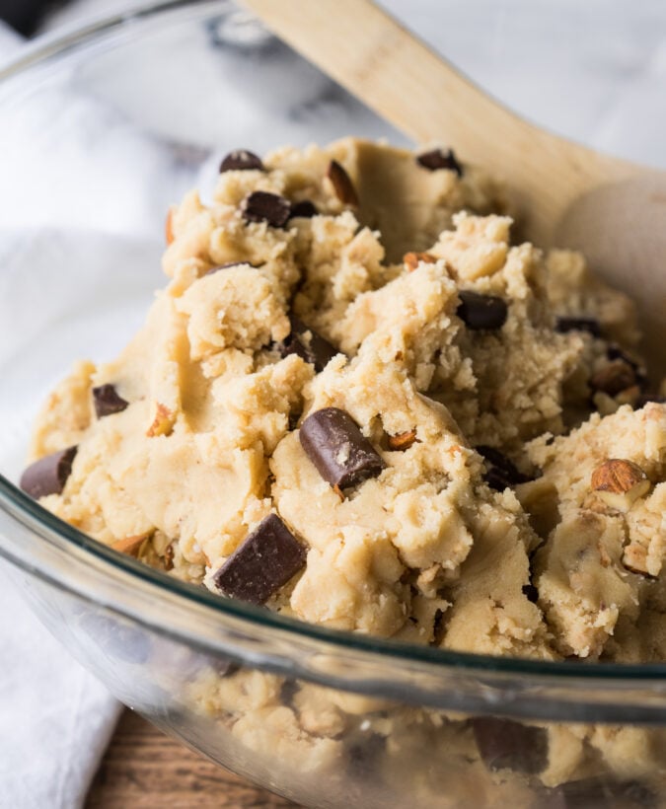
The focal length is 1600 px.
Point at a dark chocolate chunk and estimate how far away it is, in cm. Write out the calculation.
Pixel: (261, 562)
Edges: (226, 594), (292, 534)
Size in the image = sqrt((292 - 226)^2 + (594 - 534)^2) = 89 px
True size: about 1.5 cm
Distance from the camera = focal length * true size / size in the image = 1600 * 1.5 / 89 = 27.0 cm
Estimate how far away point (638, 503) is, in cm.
28.0
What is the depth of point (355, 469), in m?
0.271
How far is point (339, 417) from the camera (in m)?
0.276
